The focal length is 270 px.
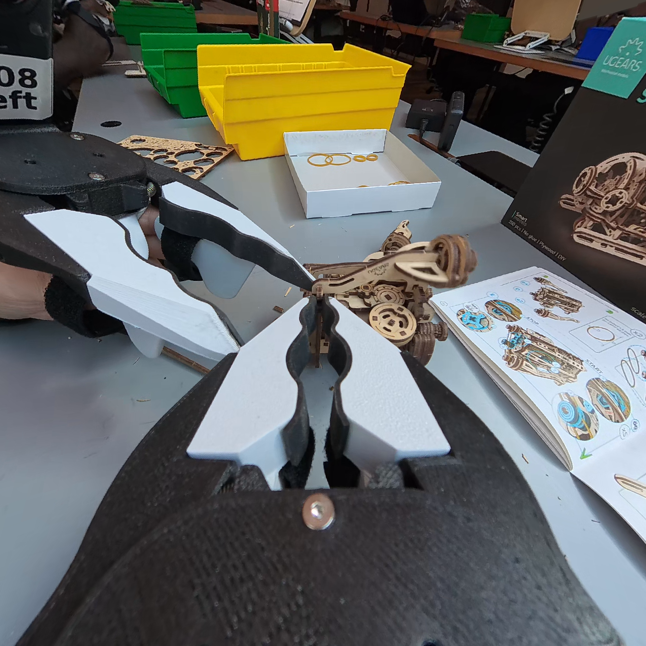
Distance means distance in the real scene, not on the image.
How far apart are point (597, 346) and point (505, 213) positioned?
195mm

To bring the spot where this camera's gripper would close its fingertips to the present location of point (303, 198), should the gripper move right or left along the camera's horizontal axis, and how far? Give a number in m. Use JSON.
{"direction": "left", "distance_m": 0.022}

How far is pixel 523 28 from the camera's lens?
148.7 centimetres

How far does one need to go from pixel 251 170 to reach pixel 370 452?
0.439 m

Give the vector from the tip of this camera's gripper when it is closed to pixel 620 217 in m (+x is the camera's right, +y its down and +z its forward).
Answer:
(0.259, -0.078, 0.081)

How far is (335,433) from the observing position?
0.078 meters

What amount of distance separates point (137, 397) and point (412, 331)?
0.606ft

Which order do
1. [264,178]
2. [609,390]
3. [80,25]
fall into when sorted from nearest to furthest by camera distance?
1. [609,390]
2. [264,178]
3. [80,25]

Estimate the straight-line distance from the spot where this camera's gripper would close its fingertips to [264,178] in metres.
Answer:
0.315

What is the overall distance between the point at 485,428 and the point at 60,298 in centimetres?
17.2

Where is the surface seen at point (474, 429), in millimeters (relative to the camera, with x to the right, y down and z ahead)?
(39, 27, 69)

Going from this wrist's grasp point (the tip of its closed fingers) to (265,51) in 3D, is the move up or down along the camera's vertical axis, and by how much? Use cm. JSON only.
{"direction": "up", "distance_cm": 46.4}

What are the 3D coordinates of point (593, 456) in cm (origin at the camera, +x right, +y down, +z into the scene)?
(16.8, 8.3, 16.8)

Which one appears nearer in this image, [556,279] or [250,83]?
[556,279]

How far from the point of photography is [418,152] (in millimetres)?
469

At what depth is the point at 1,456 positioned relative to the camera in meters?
0.159

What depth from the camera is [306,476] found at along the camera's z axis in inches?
6.29

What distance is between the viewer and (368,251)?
0.293 meters

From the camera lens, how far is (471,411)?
74mm

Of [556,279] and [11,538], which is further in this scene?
[556,279]

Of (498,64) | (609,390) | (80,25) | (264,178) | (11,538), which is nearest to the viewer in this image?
(11,538)

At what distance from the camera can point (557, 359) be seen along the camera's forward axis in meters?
0.199

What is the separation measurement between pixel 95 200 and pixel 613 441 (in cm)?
32.8

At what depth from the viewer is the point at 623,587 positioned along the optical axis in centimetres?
13.4

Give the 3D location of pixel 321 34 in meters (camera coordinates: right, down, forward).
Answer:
(-0.014, -3.390, 3.185)

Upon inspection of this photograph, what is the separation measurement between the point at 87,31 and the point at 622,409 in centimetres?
115.5

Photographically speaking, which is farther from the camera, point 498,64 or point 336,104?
point 498,64
